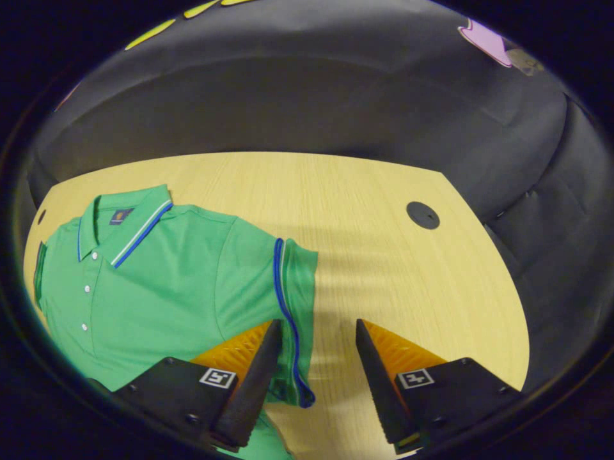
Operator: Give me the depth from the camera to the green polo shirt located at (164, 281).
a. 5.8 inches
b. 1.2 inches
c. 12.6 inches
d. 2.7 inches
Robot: a
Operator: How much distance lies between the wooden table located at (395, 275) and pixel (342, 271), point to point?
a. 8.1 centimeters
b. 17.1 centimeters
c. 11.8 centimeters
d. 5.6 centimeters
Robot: d
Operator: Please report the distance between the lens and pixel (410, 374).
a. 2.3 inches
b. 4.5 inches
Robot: a
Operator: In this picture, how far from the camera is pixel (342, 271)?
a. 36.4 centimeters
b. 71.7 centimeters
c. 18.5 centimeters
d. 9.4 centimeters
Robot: c
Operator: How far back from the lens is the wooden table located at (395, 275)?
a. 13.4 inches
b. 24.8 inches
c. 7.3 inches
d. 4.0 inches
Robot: c
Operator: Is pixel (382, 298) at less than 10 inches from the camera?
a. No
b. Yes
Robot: b
